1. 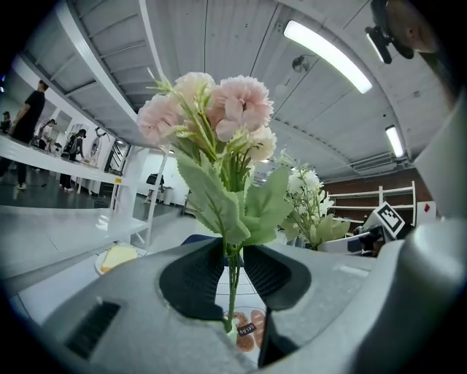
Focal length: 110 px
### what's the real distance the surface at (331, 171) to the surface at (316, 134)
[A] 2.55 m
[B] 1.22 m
A

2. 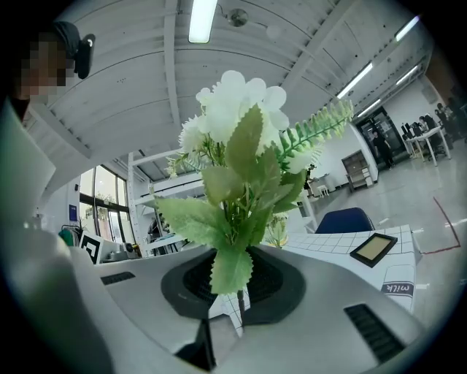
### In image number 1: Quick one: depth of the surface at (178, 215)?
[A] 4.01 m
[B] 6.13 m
A

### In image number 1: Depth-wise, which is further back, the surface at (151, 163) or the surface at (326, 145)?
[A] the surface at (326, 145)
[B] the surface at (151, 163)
B

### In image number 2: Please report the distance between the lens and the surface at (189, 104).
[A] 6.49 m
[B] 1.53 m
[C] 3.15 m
B

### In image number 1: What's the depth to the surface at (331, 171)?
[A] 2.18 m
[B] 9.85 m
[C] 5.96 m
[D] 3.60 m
D

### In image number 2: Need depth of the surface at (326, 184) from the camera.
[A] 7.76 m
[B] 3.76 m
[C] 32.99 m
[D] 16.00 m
B

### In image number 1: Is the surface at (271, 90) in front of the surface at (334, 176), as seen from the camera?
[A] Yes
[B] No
A

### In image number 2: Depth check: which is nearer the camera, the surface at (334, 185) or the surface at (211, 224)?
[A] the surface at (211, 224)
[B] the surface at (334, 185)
A

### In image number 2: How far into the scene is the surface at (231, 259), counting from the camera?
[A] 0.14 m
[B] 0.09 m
B

